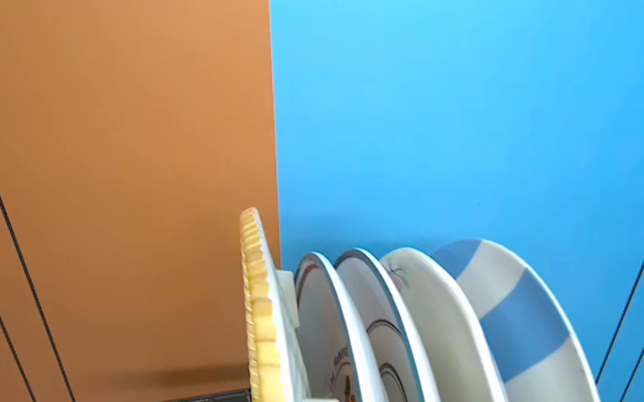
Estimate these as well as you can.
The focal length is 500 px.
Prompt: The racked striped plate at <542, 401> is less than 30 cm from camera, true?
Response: yes

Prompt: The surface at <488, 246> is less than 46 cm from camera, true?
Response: yes

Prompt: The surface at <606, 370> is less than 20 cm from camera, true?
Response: no

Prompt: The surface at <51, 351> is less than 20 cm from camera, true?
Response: no

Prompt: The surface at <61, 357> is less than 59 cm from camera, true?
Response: yes

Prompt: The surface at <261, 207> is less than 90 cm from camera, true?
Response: yes

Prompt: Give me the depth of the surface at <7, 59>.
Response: approx. 35.7 cm

